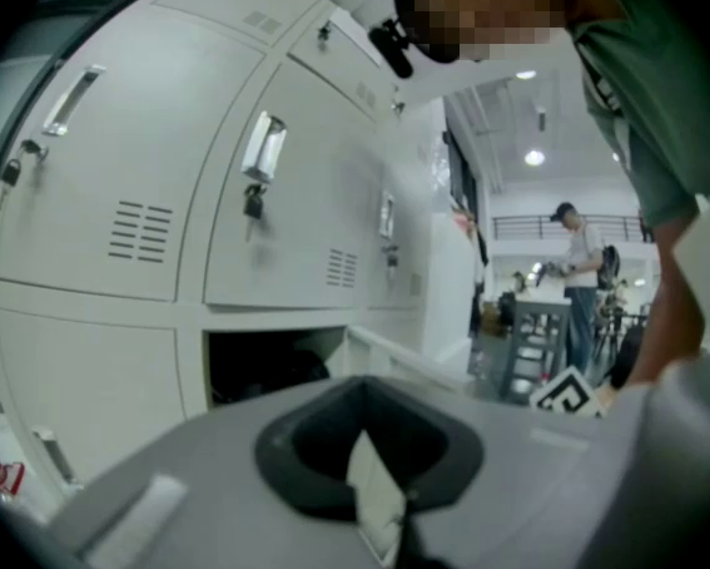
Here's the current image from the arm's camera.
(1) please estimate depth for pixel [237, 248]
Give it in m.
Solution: roughly 0.209 m
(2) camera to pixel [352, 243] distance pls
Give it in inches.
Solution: roughly 13.6 in
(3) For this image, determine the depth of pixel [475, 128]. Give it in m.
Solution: roughly 3.235 m
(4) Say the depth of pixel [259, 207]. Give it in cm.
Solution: roughly 18.5 cm
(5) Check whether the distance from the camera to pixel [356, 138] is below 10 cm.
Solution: no
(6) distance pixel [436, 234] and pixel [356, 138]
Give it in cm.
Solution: roughly 40.8 cm
